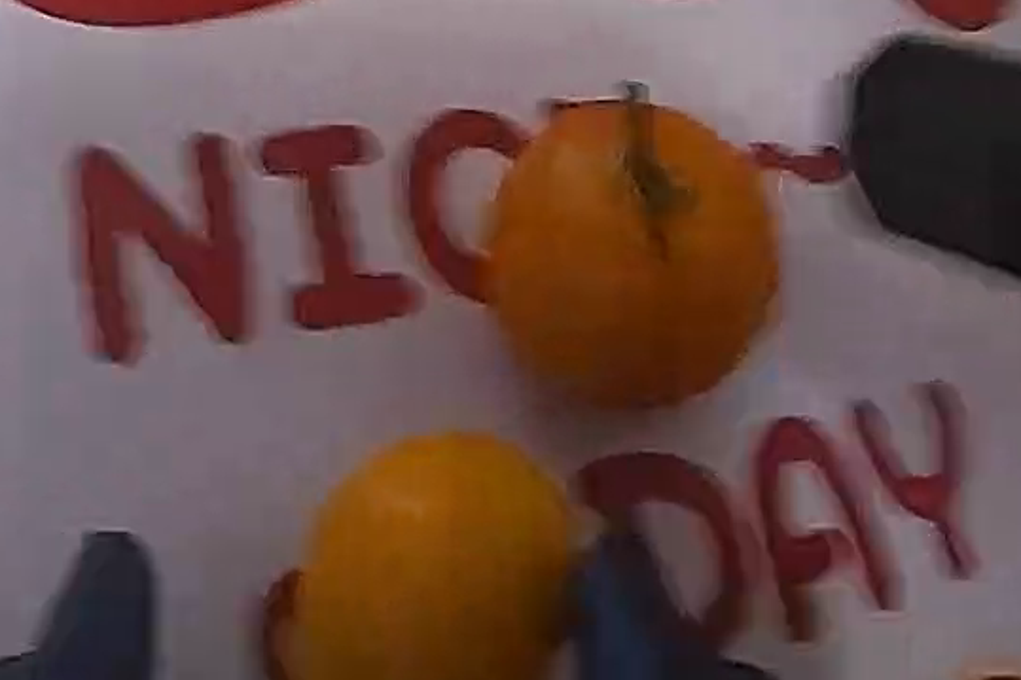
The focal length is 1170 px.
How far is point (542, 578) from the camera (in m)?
0.12
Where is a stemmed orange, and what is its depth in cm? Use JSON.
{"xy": [631, 250], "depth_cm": 13.2}
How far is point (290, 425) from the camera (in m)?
0.15
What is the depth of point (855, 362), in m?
0.17
